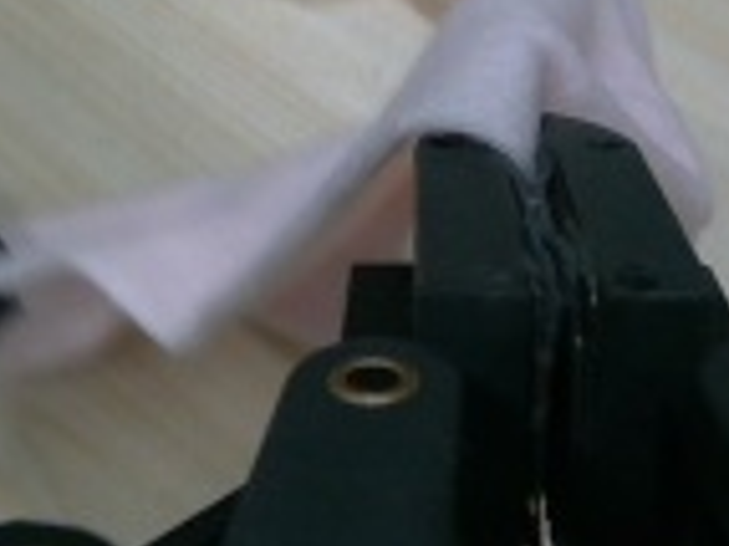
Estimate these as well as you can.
How much distance lies between the spot at (430, 313) and the spot at (379, 472), point to point? Give it in cm.

1.9 centimeters.

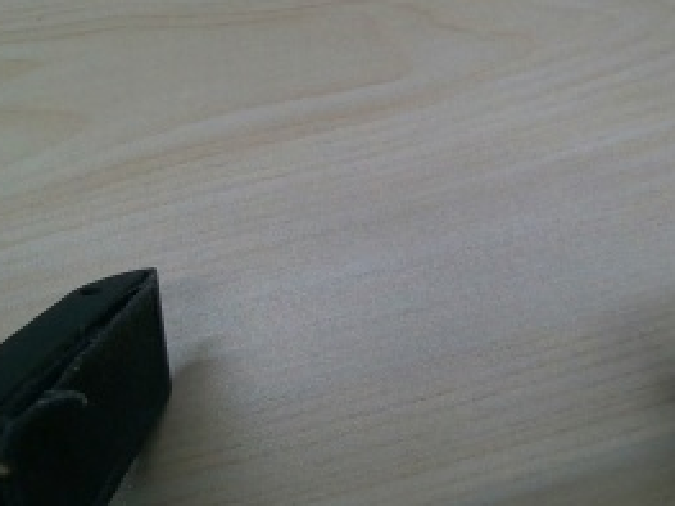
How much distance lies between the spot at (578, 109) and the spot at (147, 425), point to point? Give it in cm.

10.7 centimeters.

